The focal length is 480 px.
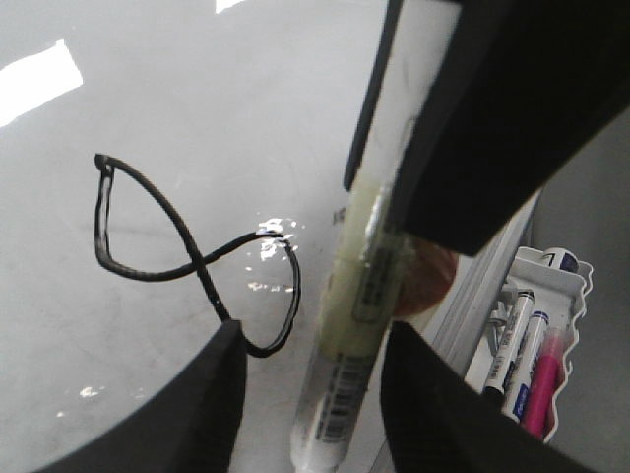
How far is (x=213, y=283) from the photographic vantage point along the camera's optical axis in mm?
185

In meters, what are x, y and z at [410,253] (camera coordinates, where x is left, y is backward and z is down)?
(-0.021, -0.105, 0.008)

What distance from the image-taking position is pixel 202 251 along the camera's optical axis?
18.8 cm

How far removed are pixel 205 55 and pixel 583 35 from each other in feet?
0.61

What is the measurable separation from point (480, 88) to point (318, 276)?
0.475 ft

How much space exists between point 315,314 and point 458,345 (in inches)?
3.15

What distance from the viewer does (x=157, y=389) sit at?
16.0cm

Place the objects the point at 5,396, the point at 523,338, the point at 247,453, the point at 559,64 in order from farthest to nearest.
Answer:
the point at 523,338 → the point at 247,453 → the point at 5,396 → the point at 559,64

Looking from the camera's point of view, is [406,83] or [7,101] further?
[7,101]

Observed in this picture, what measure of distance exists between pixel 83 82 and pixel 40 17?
30 mm

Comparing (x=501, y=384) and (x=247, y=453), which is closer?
(x=247, y=453)

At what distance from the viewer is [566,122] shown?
8.0cm

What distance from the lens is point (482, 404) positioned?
8.0 centimetres

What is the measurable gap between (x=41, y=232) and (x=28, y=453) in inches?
2.60

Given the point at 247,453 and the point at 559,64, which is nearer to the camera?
the point at 559,64

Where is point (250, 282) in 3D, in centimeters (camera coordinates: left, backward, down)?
(2.6, -19.5, 2.6)

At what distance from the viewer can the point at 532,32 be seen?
0.07m

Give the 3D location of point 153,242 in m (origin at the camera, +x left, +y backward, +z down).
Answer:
(0.060, -0.179, 0.010)

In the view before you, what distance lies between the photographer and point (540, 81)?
0.08 metres

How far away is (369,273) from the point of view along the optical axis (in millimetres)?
102

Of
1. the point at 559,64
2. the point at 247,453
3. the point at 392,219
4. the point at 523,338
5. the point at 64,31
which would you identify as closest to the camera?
the point at 559,64

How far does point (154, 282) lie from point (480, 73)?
13.5 centimetres

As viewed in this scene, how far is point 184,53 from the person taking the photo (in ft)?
0.72
